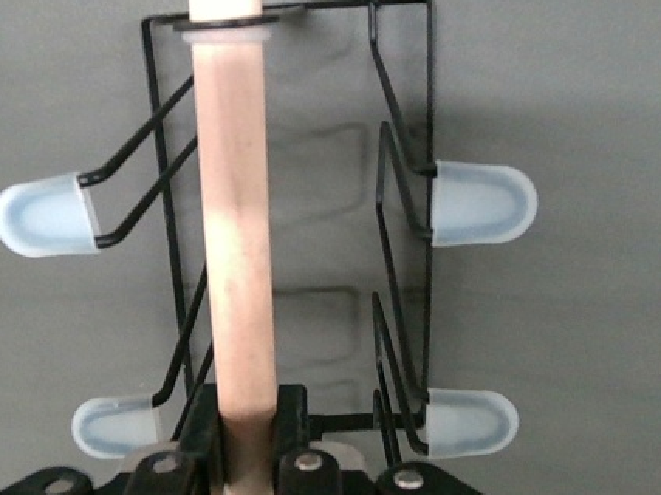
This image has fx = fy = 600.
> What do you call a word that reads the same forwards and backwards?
A palindrome
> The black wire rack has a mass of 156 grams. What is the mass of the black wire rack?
156 grams
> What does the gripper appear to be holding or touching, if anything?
It appears to be holding the lower end of a pale, wood-coloured rod.
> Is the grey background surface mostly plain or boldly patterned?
Mostly plain
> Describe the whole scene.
A black wire rack with looped prongs stands out against a grey surface, and the four visible prong ends have translucent whitish caps. A pale, wood-coloured rod runs up through the view in front of the rack. Black gripper parts with metal screws are at the bottom edge.
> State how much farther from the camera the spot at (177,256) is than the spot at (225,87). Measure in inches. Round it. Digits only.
8
